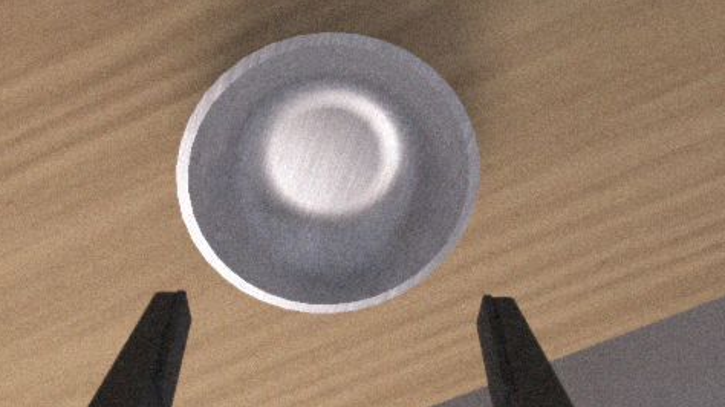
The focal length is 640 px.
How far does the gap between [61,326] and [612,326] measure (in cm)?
20.1

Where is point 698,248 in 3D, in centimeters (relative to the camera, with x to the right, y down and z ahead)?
(11.9, 1.6, 23.5)

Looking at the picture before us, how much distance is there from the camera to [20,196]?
0.199 m

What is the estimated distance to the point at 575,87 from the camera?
0.204 metres

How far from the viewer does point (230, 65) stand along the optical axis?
18.9 cm

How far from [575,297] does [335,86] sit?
0.120m

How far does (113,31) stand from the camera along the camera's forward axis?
0.181 meters

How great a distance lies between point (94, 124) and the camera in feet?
0.629

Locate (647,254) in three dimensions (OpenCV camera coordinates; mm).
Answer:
(101, 18, 234)

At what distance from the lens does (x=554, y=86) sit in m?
0.203

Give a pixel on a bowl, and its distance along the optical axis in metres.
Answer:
(328, 172), 0.202 metres

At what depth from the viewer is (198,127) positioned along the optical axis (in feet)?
0.555

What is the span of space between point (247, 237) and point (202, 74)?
51 millimetres

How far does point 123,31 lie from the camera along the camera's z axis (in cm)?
18.2
